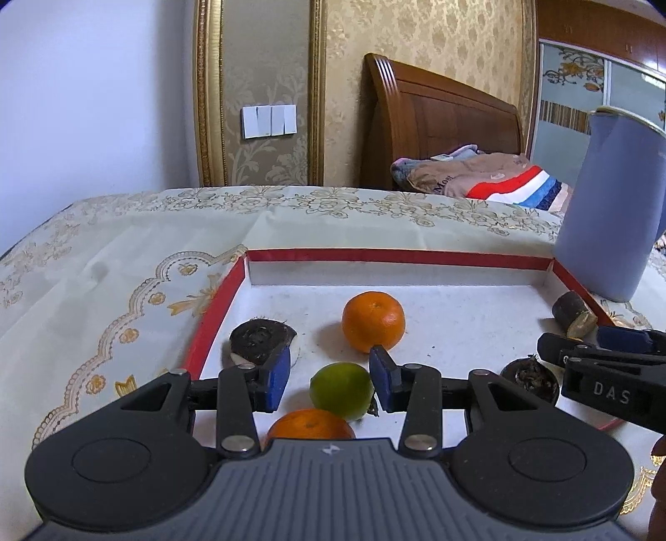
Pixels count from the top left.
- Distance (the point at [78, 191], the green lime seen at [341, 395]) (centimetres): 80.5
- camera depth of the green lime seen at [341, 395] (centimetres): 15.0
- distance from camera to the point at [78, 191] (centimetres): 56.7
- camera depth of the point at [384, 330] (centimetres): 19.3
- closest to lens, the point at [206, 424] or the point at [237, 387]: point at [237, 387]
